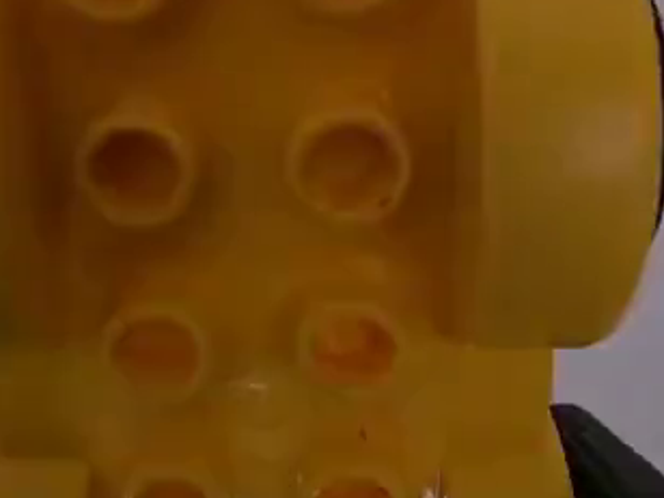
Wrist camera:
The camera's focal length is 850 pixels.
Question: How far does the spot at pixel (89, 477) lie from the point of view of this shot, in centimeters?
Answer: 7.4 cm.

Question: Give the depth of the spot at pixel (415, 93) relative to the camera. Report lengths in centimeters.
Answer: 6.1 cm.

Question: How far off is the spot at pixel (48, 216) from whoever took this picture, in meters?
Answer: 0.064 m.

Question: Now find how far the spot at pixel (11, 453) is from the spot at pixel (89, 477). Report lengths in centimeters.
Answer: 0.7 cm.

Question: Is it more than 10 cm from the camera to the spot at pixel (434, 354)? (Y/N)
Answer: N.

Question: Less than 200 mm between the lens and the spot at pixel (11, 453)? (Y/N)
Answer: Y.

